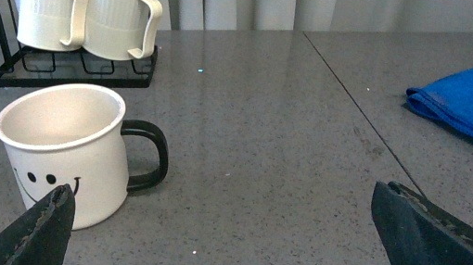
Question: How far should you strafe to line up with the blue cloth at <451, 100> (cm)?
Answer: Right 30.0 cm

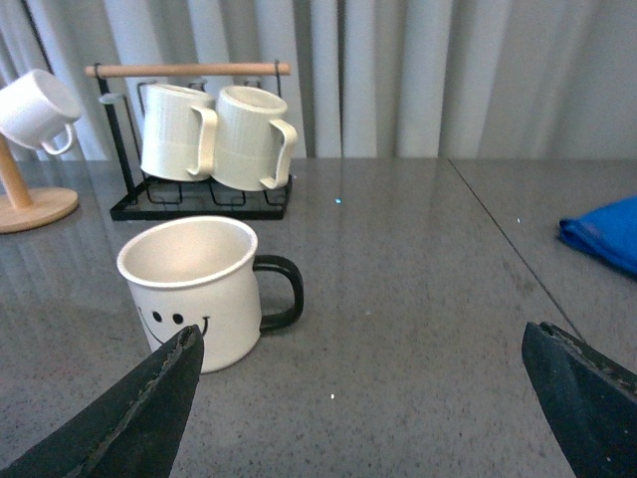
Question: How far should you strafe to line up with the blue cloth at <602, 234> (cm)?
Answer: Right 29.5 cm

